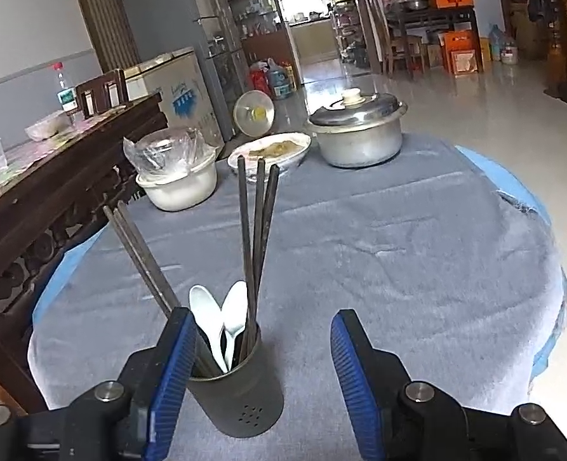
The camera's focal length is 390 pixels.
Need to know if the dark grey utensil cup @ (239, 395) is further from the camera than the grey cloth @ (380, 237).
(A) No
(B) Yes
A
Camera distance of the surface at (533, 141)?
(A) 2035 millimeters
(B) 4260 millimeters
A
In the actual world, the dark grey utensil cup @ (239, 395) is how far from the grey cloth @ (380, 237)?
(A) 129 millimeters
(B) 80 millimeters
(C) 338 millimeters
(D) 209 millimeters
C
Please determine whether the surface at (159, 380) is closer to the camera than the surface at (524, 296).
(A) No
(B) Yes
B
